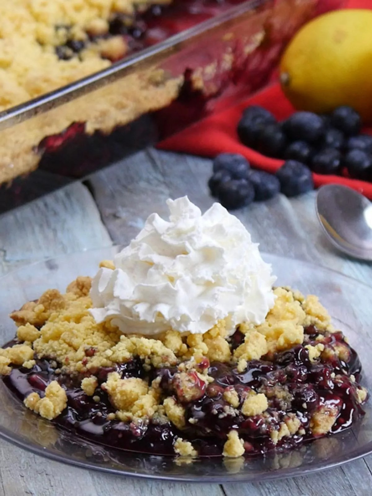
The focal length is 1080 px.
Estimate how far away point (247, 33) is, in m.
0.464
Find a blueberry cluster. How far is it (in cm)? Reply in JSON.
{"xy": [240, 182], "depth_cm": 42.8}
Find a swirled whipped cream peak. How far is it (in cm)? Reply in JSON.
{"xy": [186, 275], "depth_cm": 31.3}
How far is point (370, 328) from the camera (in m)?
0.335
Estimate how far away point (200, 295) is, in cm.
31.3
